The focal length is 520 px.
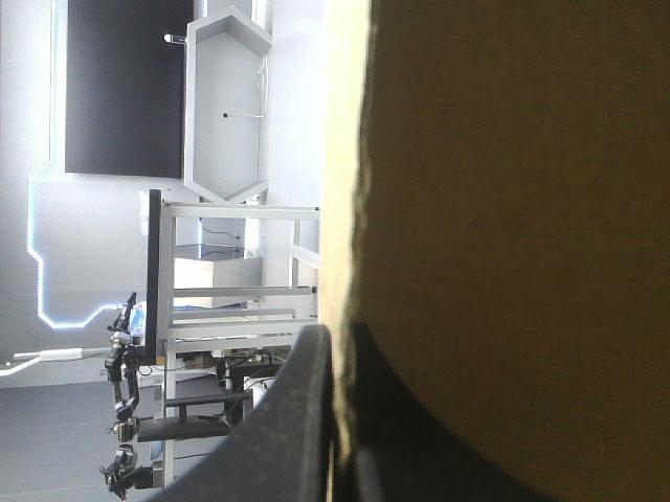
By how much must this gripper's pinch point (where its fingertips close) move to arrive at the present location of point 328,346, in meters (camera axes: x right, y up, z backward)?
(-0.002, 0.007, 0.016)

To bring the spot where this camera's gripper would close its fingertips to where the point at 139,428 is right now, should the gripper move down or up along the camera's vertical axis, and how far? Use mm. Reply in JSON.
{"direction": "down", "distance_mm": 763}

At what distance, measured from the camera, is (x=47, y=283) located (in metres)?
4.16

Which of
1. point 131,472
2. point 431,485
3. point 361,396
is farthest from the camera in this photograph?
point 131,472

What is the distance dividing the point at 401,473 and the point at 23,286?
4.75 metres

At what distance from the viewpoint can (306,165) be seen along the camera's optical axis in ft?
10.89

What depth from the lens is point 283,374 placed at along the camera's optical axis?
0.303 feet

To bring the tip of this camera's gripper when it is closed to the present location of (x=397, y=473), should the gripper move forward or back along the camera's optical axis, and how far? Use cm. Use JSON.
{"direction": "back", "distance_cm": 5.7}

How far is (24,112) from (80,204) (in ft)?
2.63

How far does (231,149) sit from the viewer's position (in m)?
4.46

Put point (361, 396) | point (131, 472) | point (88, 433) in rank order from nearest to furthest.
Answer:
point (361, 396), point (131, 472), point (88, 433)

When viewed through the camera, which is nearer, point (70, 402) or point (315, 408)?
point (315, 408)

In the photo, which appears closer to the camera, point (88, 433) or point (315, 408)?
point (315, 408)

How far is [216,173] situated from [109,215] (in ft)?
3.02

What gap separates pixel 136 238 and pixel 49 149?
94.8cm

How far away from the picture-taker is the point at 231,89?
4444 millimetres

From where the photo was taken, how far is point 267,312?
3187 millimetres

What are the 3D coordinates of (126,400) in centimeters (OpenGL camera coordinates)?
(-93.9, -80.7, -240.1)

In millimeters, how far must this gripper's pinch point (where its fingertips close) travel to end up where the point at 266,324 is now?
2469

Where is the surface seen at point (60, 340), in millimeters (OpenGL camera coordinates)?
(-2175, -932, -4208)

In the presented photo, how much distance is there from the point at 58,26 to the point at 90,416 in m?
2.98

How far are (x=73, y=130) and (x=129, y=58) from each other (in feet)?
2.36

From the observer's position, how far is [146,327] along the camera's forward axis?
218.8cm

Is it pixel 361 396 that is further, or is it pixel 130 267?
pixel 130 267

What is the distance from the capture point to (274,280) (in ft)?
12.10

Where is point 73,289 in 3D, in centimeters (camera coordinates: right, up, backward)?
(-206.8, -51.9, -420.8)

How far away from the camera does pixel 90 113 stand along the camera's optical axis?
4.10 meters
